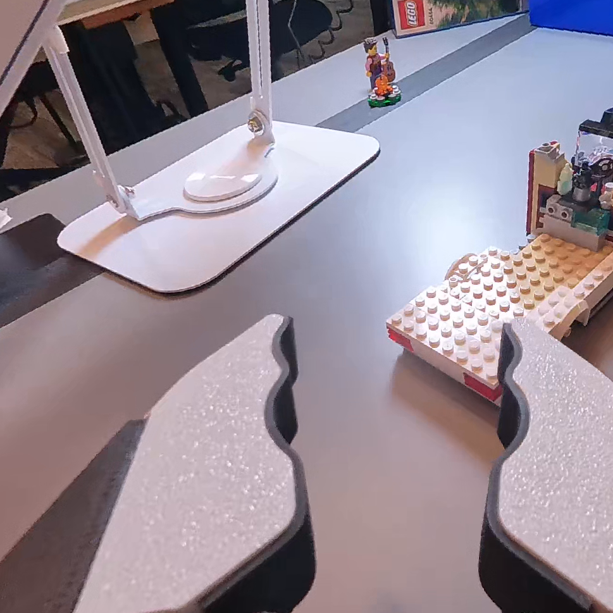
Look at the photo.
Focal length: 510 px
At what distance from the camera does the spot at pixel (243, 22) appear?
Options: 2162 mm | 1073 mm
2162 mm
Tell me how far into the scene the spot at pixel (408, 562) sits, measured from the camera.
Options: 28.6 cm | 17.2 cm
17.2 cm
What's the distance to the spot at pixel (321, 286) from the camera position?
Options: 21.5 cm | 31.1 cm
31.1 cm
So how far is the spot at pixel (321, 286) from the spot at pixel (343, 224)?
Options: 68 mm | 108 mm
68 mm
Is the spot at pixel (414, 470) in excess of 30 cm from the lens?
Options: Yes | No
No
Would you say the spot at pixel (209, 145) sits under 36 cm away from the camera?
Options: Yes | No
No
